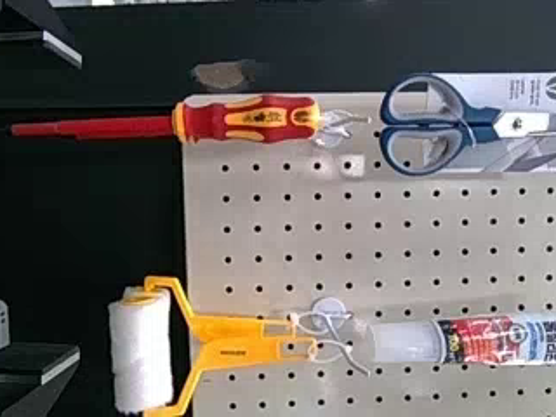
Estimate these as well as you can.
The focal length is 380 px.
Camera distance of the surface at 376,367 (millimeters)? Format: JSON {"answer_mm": 372}
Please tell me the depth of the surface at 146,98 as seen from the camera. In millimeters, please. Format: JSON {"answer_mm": 368}
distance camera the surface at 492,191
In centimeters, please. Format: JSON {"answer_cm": 38}
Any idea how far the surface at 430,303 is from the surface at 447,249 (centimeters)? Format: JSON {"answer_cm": 6}
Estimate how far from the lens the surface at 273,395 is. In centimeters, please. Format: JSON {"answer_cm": 37}
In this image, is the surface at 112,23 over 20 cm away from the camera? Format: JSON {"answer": true}
